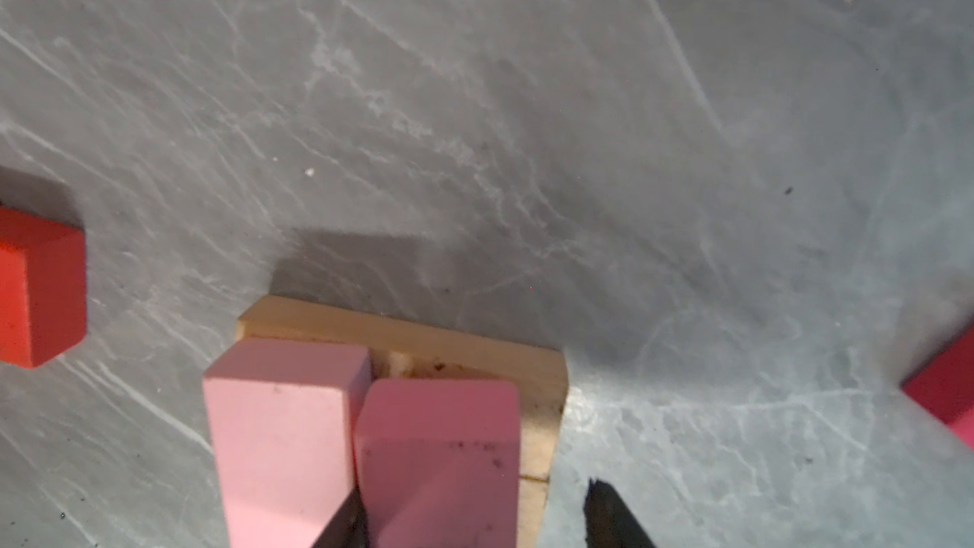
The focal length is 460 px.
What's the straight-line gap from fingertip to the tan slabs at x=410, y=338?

36 millimetres

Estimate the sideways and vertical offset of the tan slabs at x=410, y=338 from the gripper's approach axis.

left by 15 millimetres / up by 22 millimetres

